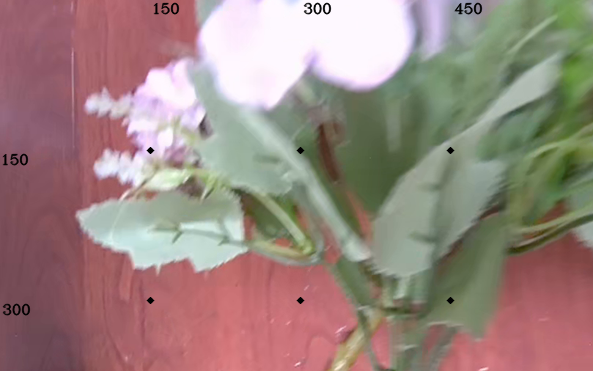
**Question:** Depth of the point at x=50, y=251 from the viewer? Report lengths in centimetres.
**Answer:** about 29 cm

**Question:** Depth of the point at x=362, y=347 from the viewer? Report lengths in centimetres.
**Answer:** about 21 cm

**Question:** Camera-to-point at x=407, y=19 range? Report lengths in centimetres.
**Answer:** about 9 cm

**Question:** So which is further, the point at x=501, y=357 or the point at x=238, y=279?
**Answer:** the point at x=238, y=279

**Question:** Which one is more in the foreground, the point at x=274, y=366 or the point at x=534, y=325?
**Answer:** the point at x=534, y=325

